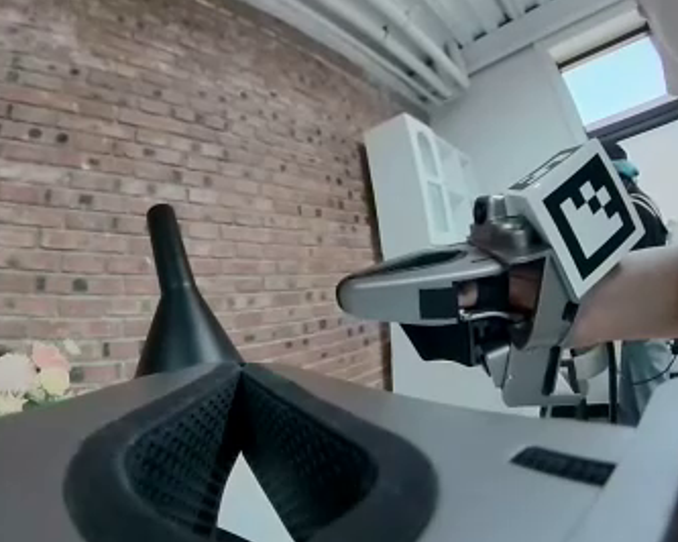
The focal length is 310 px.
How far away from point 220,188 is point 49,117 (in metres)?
0.592

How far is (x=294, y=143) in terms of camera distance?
1.266 m

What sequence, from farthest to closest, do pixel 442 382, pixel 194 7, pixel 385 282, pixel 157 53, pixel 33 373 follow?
pixel 442 382, pixel 194 7, pixel 157 53, pixel 33 373, pixel 385 282

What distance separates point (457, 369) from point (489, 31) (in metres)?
2.640

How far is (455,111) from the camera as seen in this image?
8.614ft

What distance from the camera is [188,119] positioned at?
2.839ft

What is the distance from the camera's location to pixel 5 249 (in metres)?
0.446

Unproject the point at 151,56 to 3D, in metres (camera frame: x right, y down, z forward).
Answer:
(-0.607, -0.744, 0.754)

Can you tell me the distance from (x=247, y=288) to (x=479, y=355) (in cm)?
88.2

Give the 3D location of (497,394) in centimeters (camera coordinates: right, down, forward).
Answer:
(73.6, 56.3, 142.7)

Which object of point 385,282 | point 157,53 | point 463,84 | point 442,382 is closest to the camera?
point 385,282

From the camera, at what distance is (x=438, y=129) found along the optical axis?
2719 millimetres

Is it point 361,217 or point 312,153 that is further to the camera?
point 361,217

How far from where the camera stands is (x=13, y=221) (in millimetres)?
459

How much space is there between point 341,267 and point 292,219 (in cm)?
34.2

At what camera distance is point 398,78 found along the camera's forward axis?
7.190 feet

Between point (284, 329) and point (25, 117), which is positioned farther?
point (284, 329)

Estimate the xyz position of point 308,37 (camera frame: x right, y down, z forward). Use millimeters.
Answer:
(-93, -1339, 1487)

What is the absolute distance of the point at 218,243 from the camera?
936 mm

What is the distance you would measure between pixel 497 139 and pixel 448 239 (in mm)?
1374

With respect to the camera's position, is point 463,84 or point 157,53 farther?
point 463,84

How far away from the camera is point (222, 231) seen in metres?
0.951

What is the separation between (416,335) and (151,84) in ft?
3.472
